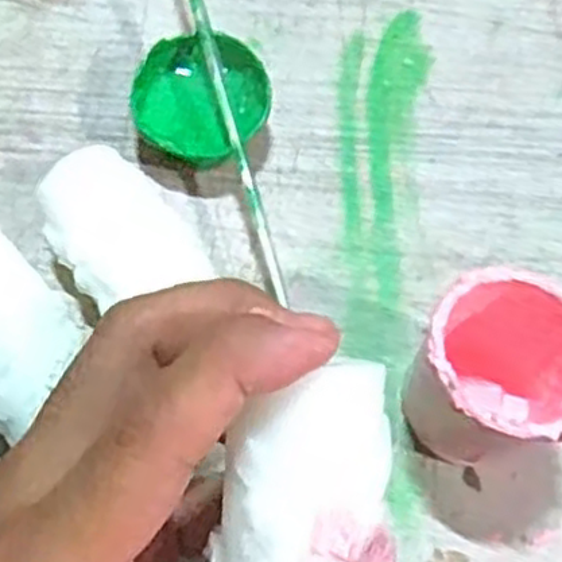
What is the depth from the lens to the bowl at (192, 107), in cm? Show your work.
Edge pixels: (129, 98), (272, 98)
Physical span across the view: about 5.8 cm
Span in the image = 272 - 129 = 143 px
Focal length: about 900 px
Depth = focal length * physical span / span in the image = 900 * 5.8 / 143 = 36.5 cm
